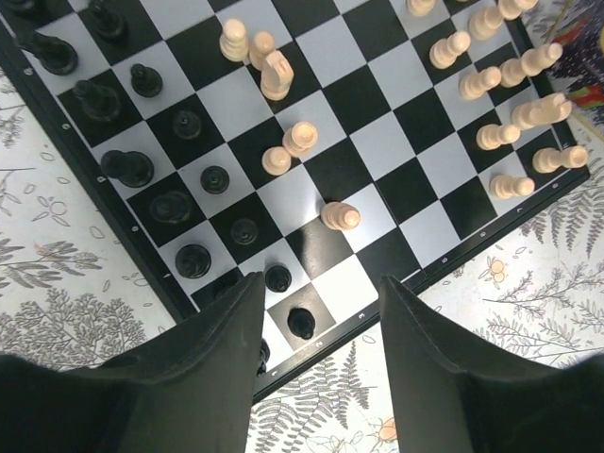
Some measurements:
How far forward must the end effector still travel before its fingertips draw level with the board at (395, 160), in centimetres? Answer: Close to 11.3 centimetres.
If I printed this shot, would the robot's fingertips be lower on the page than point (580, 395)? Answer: No.
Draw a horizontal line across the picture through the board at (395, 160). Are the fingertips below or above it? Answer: The fingertips appear below the board at (395, 160) in the picture.
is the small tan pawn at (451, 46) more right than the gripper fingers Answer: yes
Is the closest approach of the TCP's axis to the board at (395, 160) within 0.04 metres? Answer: no
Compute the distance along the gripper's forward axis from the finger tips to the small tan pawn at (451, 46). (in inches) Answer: I'd say 5.8 inches.
